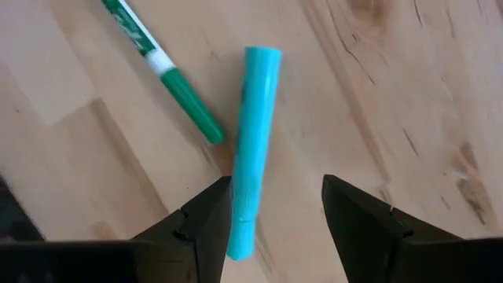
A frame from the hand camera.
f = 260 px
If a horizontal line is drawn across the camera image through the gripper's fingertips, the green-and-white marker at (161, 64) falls above it.
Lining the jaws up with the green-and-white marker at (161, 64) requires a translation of 6 cm to the left and 5 cm up.
